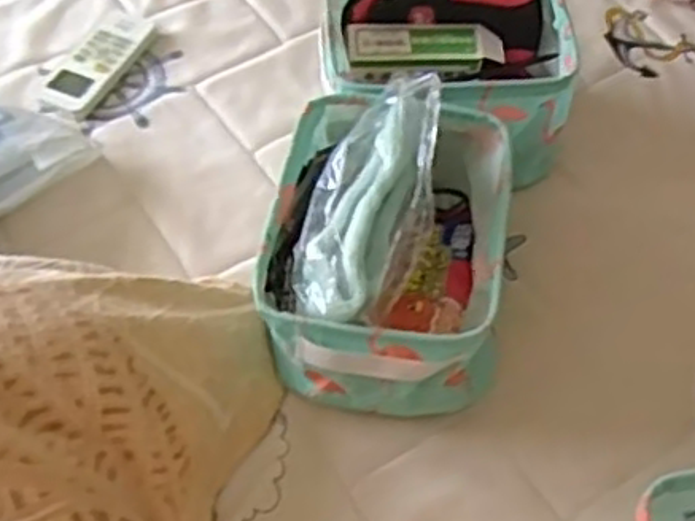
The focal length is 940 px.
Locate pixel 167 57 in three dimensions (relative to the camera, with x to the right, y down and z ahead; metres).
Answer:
(-0.171, -0.195, 0.923)

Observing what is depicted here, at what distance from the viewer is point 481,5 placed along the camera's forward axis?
2.638 ft

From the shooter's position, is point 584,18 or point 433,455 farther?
point 584,18

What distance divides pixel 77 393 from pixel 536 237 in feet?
1.26

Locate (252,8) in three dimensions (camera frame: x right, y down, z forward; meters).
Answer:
(-0.096, -0.256, 0.963)

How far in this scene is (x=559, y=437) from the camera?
0.68 meters

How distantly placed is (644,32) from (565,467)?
471mm

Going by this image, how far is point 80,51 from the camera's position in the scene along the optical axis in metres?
0.91

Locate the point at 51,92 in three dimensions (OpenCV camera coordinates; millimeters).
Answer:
(-268, -154, 888)

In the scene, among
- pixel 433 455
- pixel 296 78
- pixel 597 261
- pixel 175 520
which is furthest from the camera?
pixel 296 78

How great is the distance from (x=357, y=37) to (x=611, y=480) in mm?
427

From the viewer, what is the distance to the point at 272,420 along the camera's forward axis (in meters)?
0.70

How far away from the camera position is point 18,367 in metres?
0.59

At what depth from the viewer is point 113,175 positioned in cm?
84.6

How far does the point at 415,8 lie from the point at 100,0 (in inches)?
13.88

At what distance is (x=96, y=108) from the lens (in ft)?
2.91

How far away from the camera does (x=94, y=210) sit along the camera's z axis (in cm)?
82.8

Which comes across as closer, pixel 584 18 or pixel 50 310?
pixel 50 310

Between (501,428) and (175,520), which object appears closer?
(175,520)

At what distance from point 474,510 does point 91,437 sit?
262mm

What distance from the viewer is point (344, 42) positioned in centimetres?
81.4

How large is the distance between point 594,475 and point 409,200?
24.0 cm

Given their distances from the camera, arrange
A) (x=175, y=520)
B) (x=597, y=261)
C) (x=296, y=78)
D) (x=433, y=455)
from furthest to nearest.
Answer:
(x=296, y=78) > (x=597, y=261) > (x=433, y=455) > (x=175, y=520)
